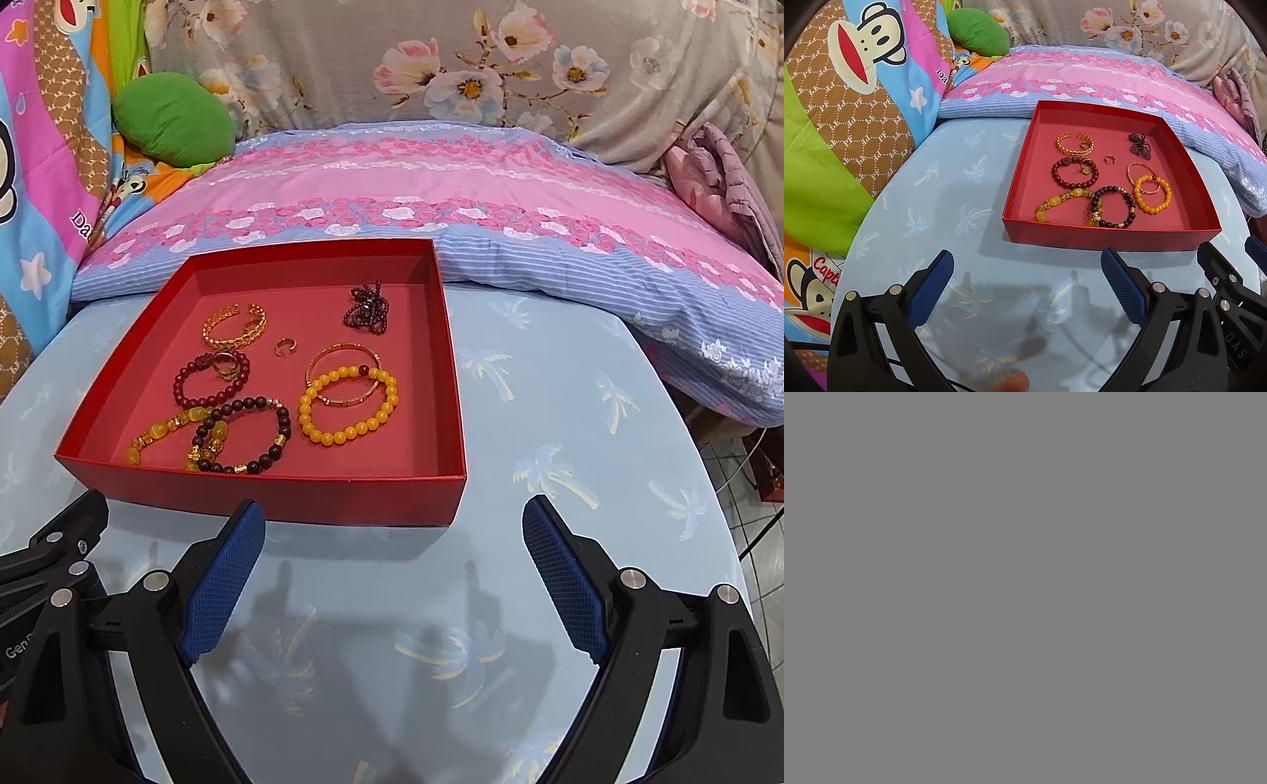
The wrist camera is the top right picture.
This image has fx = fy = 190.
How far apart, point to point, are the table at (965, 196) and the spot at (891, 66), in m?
0.293
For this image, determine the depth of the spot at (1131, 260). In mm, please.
164
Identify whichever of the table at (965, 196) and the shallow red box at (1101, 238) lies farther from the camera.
table
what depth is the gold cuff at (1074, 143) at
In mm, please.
285
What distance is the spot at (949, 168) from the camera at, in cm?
27.8
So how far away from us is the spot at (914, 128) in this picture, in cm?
30.3
